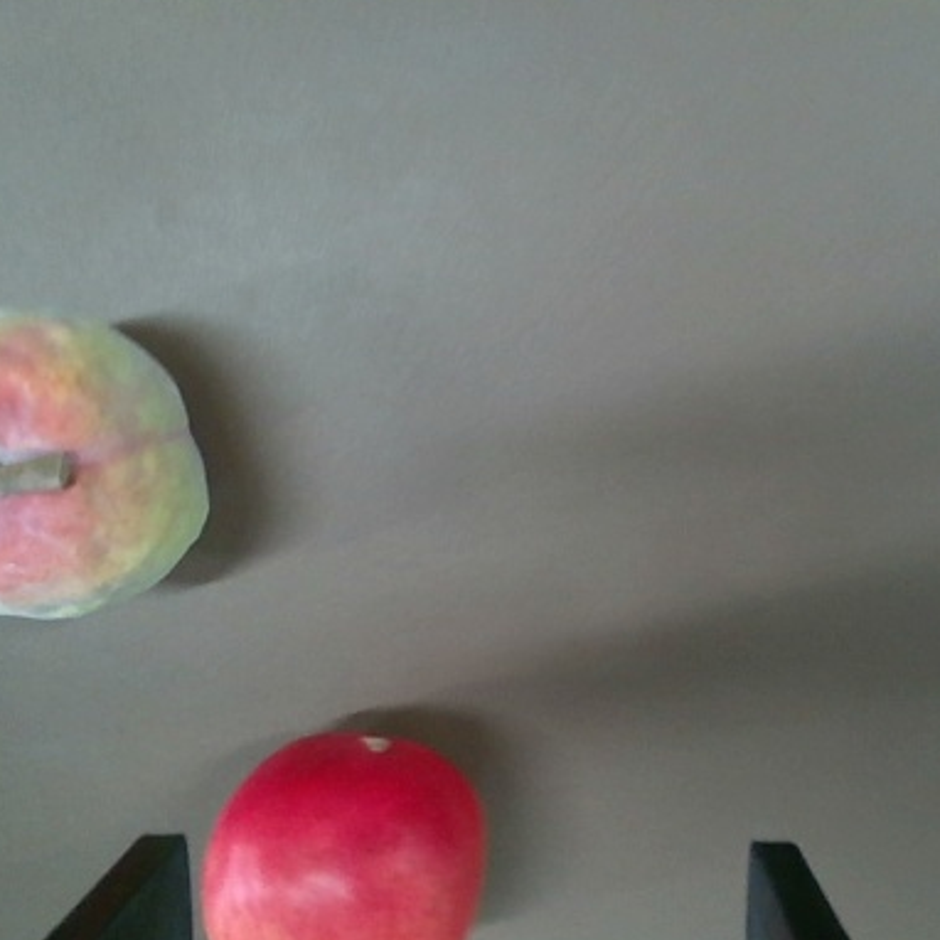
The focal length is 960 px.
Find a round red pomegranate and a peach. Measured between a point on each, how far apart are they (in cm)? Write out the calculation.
Round red pomegranate: pixel (345, 857), depth ≈ 23.3 cm
Peach: pixel (6, 390), depth ≈ 21.4 cm
Gap across the image ≈ 13.4 cm
Depth gap = 23.3 − 21.4 = 1.9 cm
Distance = √(gap across the image² + depth gap²) = √(13.4² + 1.9²) = 13.5 cm
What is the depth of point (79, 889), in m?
0.313
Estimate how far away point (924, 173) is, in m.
0.258
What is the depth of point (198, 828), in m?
0.306
